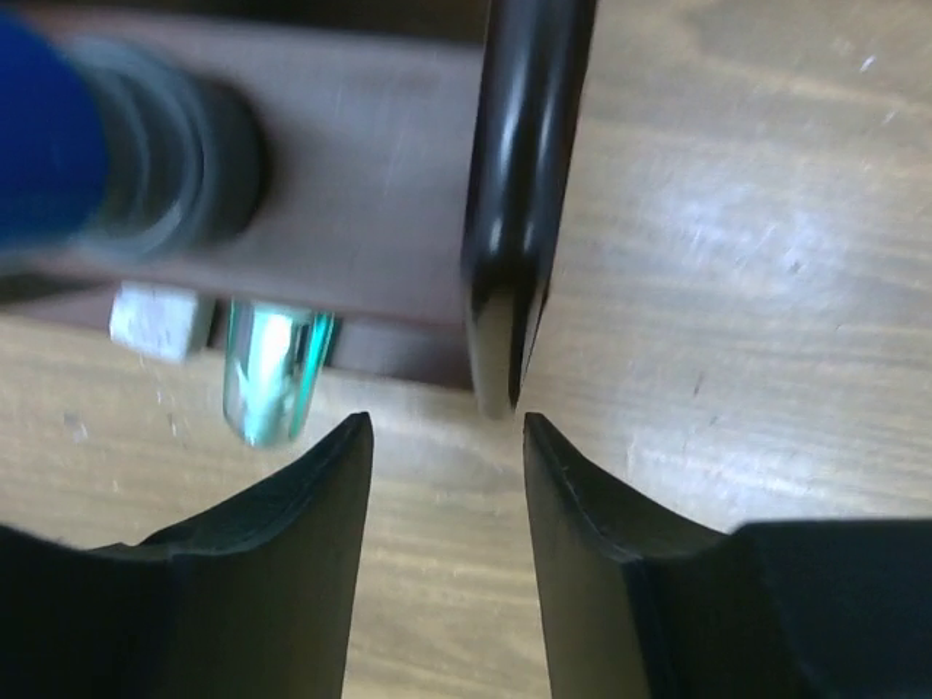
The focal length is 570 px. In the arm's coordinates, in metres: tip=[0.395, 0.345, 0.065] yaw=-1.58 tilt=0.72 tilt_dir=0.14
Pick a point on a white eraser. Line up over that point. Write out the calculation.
White eraser: at (160, 321)
Going straight down, the gripper lands at: (468, 388)
Gap right in the picture ≈ -0.067 m
Gap up in the picture ≈ 0.029 m
Picture right, in the arm's axes = (cos(yaw), sin(yaw)) = (cos(-1.58), sin(-1.58)) = (-0.009, -1.000)
Picture up, in the arm's axes = (-sin(yaw), cos(yaw)) = (1.000, -0.009)
Move = gap right × picture right + gap up × picture up = -0.067 × (-0.009, -1.000) + 0.029 × (1.000, -0.009) = (0.030, 0.067) m
New position = tip + move = (0.395, 0.345) + (0.030, 0.067) = (0.425, 0.412) m
Length of the move = √(0.030² + 0.067²) = 0.073 m
Lined up before the move (within 0.02 m)? 0.073 ≥ 0.02, so no
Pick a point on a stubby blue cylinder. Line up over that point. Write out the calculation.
Stubby blue cylinder: at (53, 141)
Going straight down, the gripper lands at: (468, 388)
Gap right in the picture ≈ -0.032 m
Gap up in the picture ≈ 0.057 m
Picture right, in the arm's axes = (cos(yaw), sin(yaw)) = (cos(-1.58), sin(-1.58)) = (-0.009, -1.000)
Picture up, in the arm's axes = (-sin(yaw), cos(yaw)) = (1.000, -0.009)
Move = gap right × picture right + gap up × picture up = -0.032 × (-0.009, -1.000) + 0.057 × (1.000, -0.009) = (0.057, 0.031) m
New position = tip + move = (0.395, 0.345) + (0.057, 0.031) = (0.452, 0.376) m
Length of the move = √(0.057² + 0.031²) = 0.065 m
Lined up before the move (within 0.02 m)? 0.065 ≥ 0.02, so no
